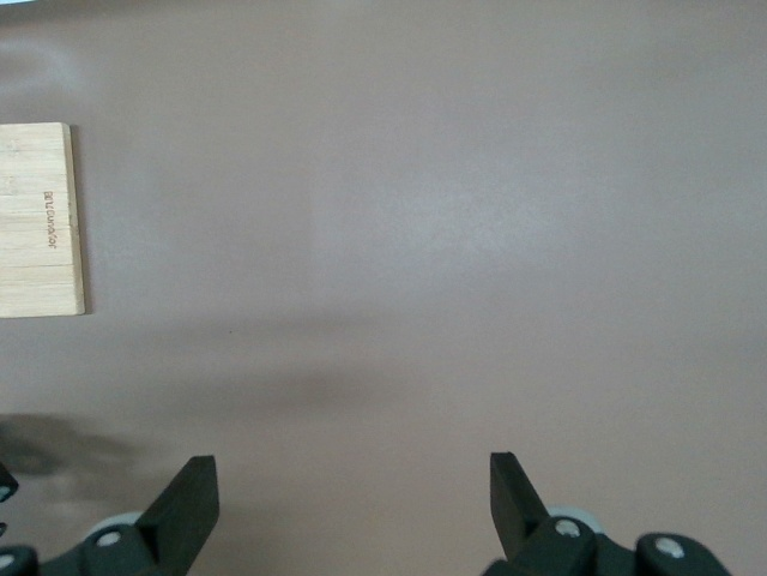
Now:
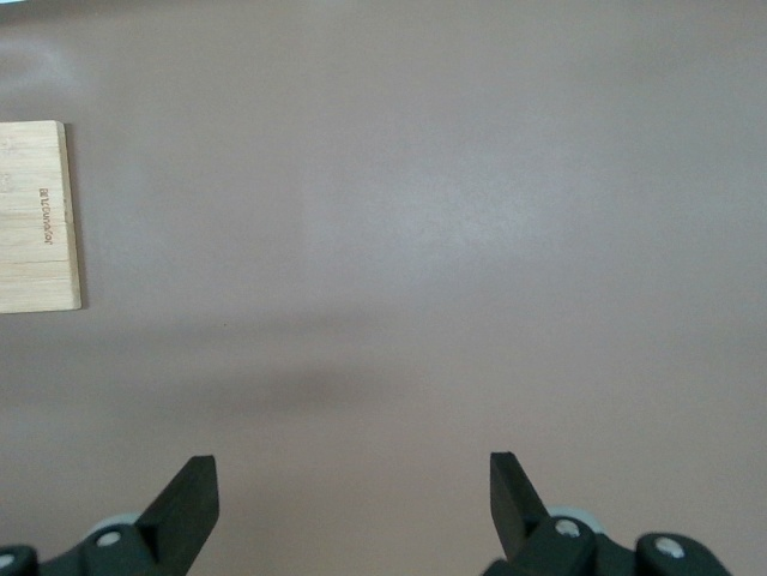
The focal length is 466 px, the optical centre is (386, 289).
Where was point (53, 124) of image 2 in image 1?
[58, 126]
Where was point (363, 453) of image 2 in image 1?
[371, 464]
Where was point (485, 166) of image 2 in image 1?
[499, 171]
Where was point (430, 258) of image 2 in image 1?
[441, 265]
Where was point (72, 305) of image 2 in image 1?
[75, 310]
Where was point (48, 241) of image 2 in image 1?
[52, 245]
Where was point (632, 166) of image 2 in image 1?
[649, 172]
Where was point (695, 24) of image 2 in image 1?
[716, 27]
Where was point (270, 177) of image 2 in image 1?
[278, 181]
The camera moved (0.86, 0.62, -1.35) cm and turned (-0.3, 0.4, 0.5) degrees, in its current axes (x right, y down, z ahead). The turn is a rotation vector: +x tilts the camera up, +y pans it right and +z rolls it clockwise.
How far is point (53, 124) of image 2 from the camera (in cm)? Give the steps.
Match in image 1: (58, 126)
Lens distortion: small
With the camera's turn undone = (58, 126) rotated by (0.3, -0.4, -0.5) degrees = (51, 125)
Disparity in x = 51 - 53 = -2 px, too small to triangulate
Depth ≈ 56.7 cm
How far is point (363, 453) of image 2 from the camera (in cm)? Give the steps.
Match in image 1: (371, 464)
Lens distortion: small
With the camera's turn undone = (371, 464) rotated by (0.3, -0.4, -0.5) degrees = (369, 461)
Disparity in y = 461 - 453 = 8 px, too small to triangulate
Depth ≈ 61.4 cm
